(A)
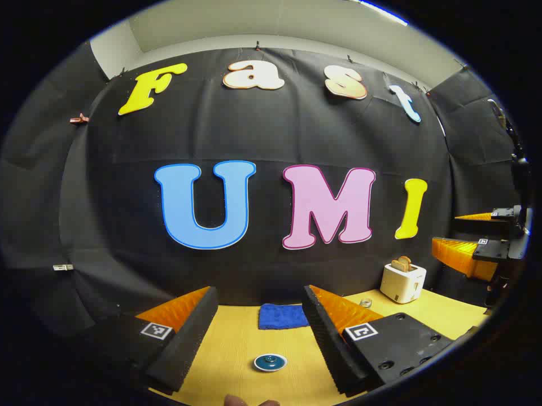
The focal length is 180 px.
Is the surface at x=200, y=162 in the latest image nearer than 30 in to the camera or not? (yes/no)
yes
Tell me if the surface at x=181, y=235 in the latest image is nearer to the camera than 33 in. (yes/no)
yes
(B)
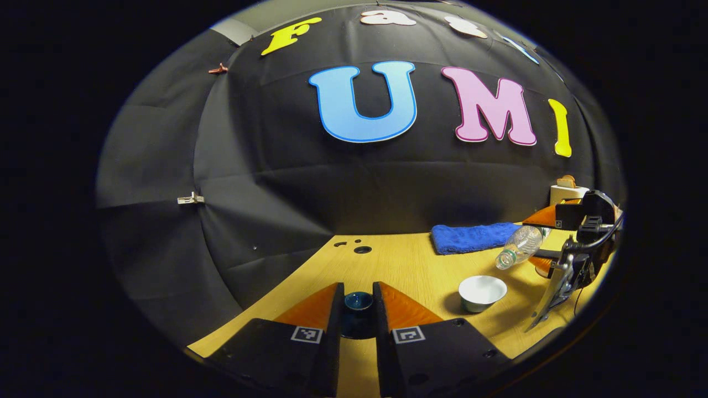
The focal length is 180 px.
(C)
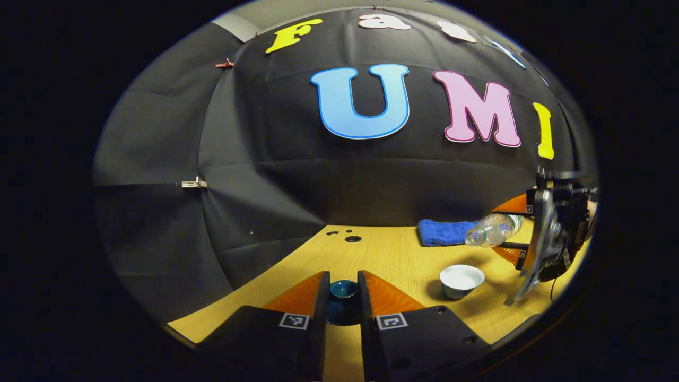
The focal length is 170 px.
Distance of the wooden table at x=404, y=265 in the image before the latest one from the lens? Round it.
17 in
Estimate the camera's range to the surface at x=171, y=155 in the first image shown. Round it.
20 in
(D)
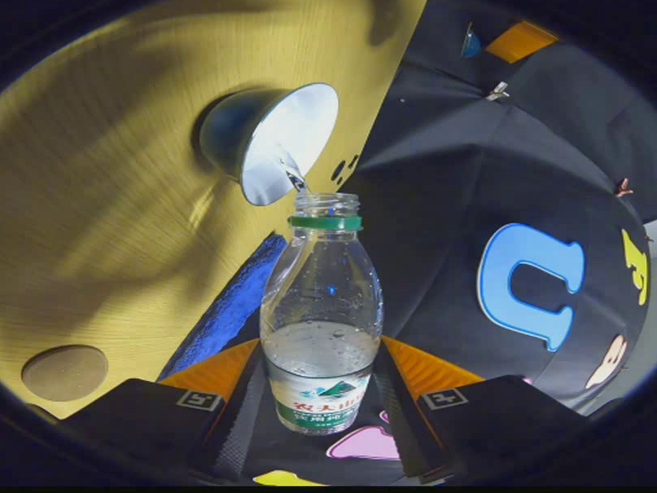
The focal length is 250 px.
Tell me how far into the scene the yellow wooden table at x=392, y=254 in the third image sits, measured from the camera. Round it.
17 in
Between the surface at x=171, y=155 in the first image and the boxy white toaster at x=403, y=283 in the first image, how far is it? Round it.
40 in
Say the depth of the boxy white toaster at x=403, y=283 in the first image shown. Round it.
20 in
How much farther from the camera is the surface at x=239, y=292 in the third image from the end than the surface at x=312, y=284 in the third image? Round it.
15 in
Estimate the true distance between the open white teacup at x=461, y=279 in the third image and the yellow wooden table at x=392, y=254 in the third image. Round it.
9 in
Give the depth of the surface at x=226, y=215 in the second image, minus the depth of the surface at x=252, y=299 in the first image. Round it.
-6 in
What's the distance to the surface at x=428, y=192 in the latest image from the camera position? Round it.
21 in
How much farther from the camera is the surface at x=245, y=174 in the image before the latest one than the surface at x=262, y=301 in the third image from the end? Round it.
13 in
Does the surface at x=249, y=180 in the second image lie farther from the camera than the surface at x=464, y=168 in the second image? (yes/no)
yes
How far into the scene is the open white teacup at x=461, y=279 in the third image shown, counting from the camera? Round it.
8 in
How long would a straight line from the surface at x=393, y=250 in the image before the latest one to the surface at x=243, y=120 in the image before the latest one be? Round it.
30 in
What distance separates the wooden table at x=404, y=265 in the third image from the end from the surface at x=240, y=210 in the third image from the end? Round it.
23 in
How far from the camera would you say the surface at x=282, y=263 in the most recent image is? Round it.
5 in
